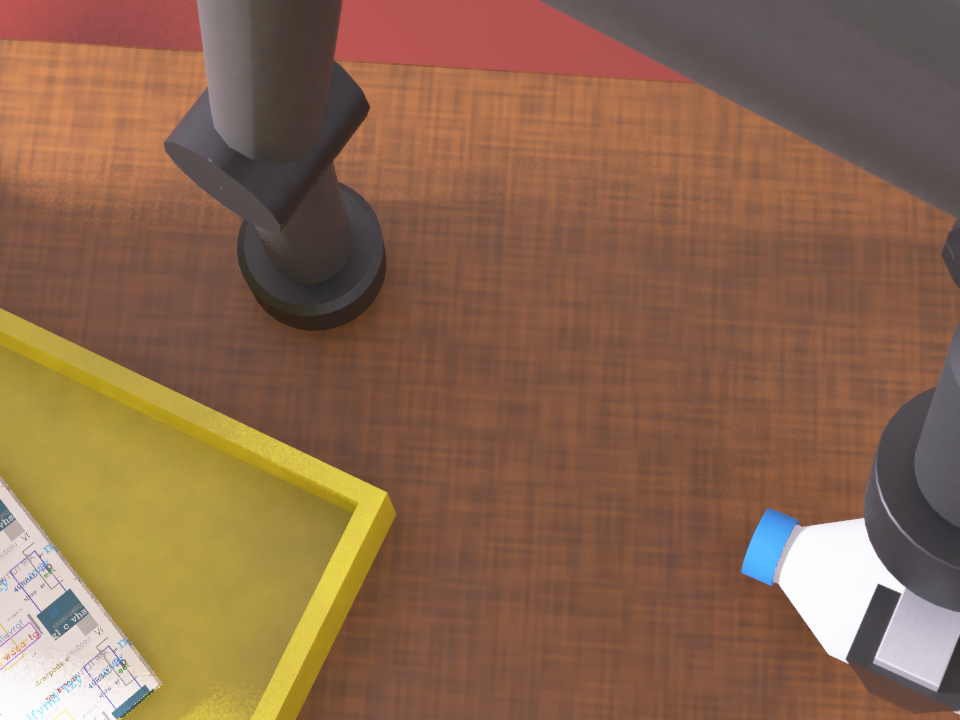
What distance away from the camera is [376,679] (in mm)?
600

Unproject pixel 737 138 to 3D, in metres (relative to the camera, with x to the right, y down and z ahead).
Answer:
(0.132, -0.114, 0.666)

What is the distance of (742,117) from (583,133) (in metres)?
0.08

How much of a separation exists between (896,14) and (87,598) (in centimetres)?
46.3

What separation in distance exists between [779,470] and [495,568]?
0.14 m

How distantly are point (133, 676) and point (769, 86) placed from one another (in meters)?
0.44

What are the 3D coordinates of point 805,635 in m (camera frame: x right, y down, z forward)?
(0.152, 0.129, 0.607)

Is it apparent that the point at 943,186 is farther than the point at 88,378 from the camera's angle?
No

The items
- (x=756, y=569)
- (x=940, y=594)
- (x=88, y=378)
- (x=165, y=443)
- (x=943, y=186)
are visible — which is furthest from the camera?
(x=165, y=443)

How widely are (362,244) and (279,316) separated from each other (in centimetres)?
5.4

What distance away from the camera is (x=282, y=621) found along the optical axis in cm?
60.3

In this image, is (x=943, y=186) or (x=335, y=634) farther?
(x=335, y=634)

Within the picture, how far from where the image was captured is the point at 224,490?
2.026 feet

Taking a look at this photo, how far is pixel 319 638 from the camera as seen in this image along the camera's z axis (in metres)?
0.55

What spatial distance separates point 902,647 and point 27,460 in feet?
1.34

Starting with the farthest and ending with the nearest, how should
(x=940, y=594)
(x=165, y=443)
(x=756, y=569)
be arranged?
1. (x=165, y=443)
2. (x=756, y=569)
3. (x=940, y=594)

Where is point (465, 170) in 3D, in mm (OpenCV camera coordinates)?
(-7, -96, 661)

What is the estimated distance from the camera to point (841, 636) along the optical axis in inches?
20.11

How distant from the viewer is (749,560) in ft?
1.76

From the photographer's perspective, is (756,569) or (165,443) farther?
(165,443)

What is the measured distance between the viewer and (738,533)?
0.62 metres

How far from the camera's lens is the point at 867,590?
503 mm

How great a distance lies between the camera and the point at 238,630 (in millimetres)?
602
